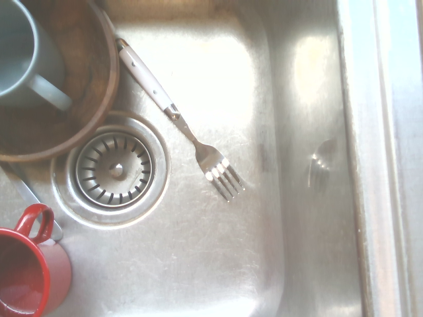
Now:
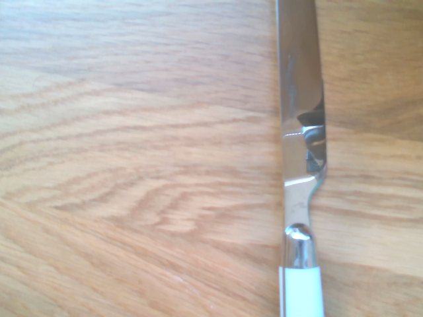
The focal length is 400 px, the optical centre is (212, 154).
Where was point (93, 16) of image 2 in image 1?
out of view
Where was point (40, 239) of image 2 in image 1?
out of view
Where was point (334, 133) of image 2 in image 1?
out of view
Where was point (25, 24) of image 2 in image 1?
out of view
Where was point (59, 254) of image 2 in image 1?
out of view
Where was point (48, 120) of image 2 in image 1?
out of view
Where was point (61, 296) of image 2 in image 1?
out of view
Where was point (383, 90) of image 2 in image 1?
out of view
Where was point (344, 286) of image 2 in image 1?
out of view
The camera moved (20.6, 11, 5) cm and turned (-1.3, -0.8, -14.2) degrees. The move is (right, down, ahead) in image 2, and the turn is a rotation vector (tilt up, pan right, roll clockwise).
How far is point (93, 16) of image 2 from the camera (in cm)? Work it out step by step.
Match in image 1: out of view, so can't triangulate
Depth ≈ 15.9 cm
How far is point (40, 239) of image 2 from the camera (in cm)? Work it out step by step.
Match in image 1: out of view, so can't triangulate
Depth ≈ 15.7 cm
